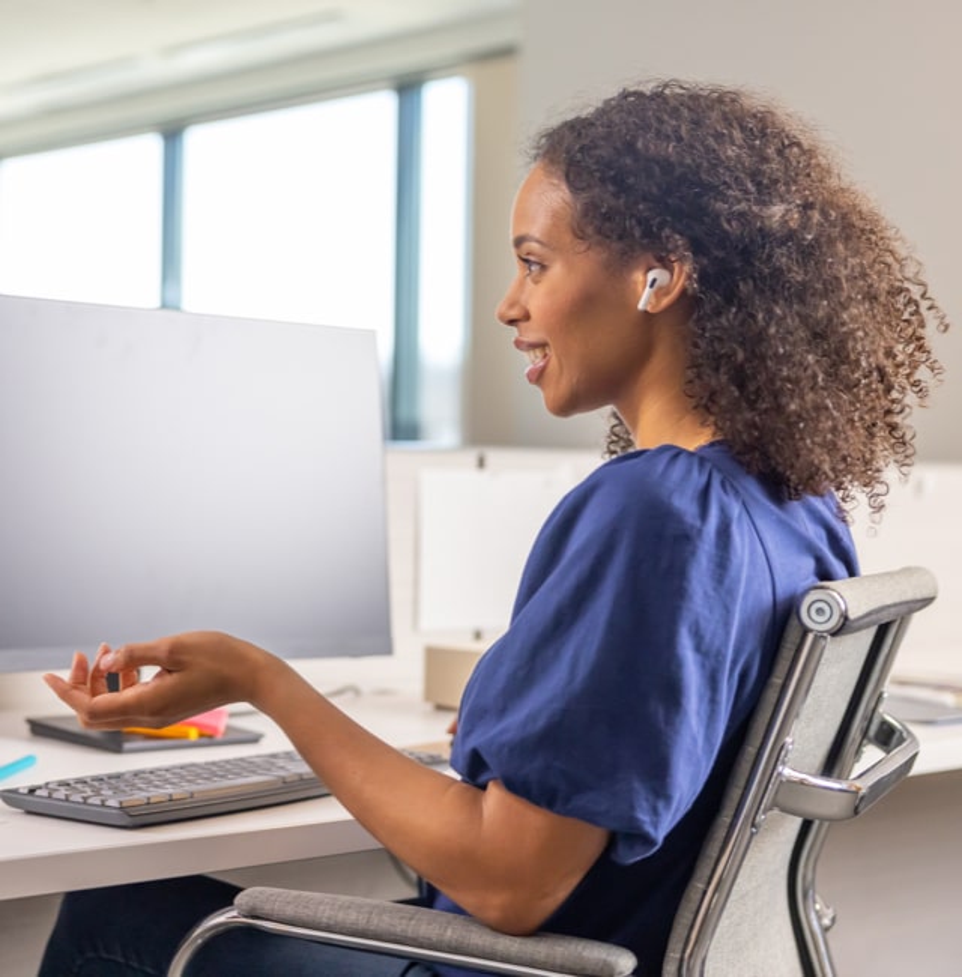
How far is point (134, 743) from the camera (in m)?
1.466
